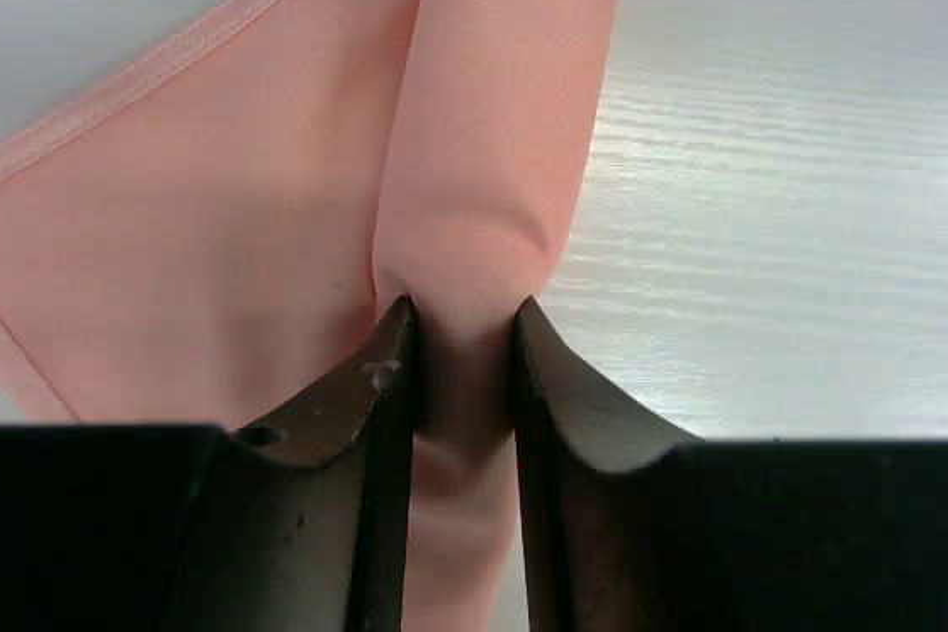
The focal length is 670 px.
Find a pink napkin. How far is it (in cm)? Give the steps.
Position in the image: (364, 131)
Edges: (33, 126), (567, 231)
Apparent span = sqrt((567 - 33)^2 + (231 - 126)^2) = 544 px
Real span: about 12.3 cm
Depth = focal length * real span / apparent span = 670 * 12.3 / 544 = 15.1 cm
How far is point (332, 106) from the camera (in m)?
0.154
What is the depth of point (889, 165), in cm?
16.1
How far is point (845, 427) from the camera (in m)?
0.163
